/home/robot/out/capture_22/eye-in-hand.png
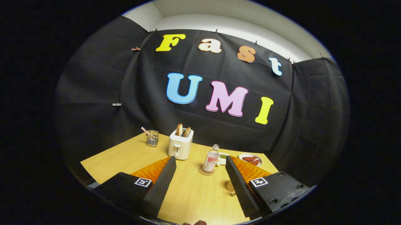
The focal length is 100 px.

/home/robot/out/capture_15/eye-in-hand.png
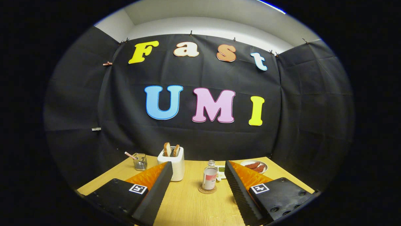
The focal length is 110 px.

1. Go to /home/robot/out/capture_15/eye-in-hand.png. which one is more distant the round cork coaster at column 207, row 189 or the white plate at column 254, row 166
Given the round cork coaster at column 207, row 189 and the white plate at column 254, row 166, the farther one from the lens is the white plate.
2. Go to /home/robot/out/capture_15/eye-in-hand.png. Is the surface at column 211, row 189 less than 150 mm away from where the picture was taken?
No.
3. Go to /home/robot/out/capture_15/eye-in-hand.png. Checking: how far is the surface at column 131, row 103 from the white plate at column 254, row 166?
The surface at column 131, row 103 and the white plate at column 254, row 166 sit about 1102 mm from each other.
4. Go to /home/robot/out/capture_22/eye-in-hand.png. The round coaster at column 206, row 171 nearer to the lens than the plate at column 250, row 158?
Yes.
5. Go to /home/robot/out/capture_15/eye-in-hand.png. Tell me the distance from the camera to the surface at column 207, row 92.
The distance from the camera to the surface at column 207, row 92 is 879 mm.
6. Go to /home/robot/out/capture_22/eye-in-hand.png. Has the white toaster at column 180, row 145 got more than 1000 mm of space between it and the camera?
No.
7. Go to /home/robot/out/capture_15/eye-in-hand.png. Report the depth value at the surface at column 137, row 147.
The depth of the surface at column 137, row 147 is 767 mm.
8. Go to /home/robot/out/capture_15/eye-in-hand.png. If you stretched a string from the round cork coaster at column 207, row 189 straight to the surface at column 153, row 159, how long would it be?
Measured point to point, the round cork coaster at column 207, row 189 and the surface at column 153, row 159 are 515 mm apart.
